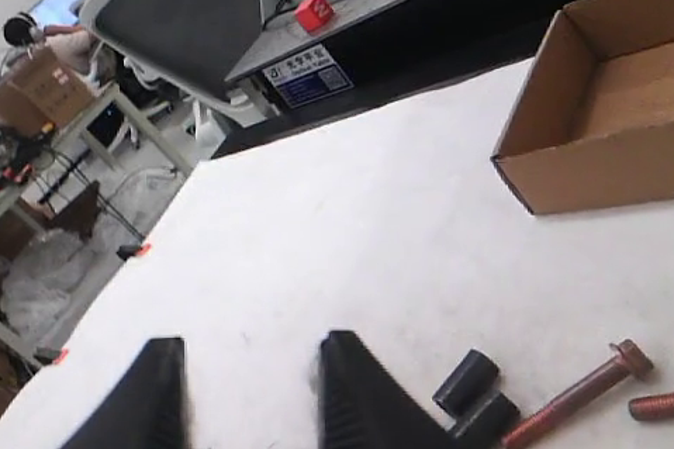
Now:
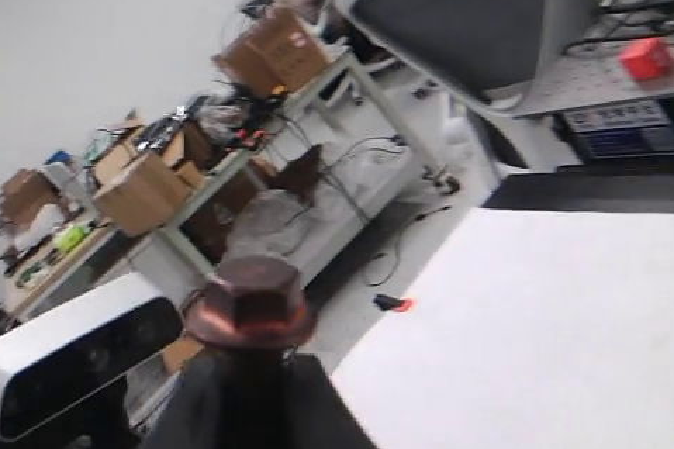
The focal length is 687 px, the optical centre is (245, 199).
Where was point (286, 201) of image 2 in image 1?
[65, 240]
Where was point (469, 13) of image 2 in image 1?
[196, 17]
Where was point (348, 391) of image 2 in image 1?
[91, 331]
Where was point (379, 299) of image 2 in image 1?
[121, 250]
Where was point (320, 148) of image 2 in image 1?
[97, 184]
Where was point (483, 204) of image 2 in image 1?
[209, 159]
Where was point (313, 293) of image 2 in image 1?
hidden
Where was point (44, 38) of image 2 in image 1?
out of view
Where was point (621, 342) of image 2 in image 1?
[298, 215]
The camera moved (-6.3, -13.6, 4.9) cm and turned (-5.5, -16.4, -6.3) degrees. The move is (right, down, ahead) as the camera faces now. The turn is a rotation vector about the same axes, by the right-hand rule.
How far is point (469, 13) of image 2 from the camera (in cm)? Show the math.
In image 1: (196, 17)
Lens distortion: small
Corrected for the turn = (196, 17) rotated by (5.5, 16.4, 6.3) degrees = (422, -55)
Parallax in y = -55 - 13 = -68 px
Pixels from centre = -55 - 199 = -254 px
Depth = (focal length × move down - pixels from centre × move ahead) / parallax = (687 × (-13.6) - (-254) × 4.9) / (-68) = (-9343.2 - (-1244.6)) / (-68) = -8098.6 / (-68) = 119.1 cm
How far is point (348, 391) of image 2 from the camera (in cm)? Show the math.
In image 1: (91, 331)
Lens distortion: small
Corrected for the turn = (91, 331) rotated by (5.5, 16.4, 6.3) degrees = (281, 255)
Parallax in y = 255 - 391 = -136 px
Pixels from centre = 255 - 199 = 56 px
Depth = (focal length × move down - pixels from centre × move ahead) / parallax = (687 × (-13.6) - 56 × 4.9) / (-136) = (-9343.2 - 274.4) / (-136) = -9617.6 / (-136) = 70.7 cm
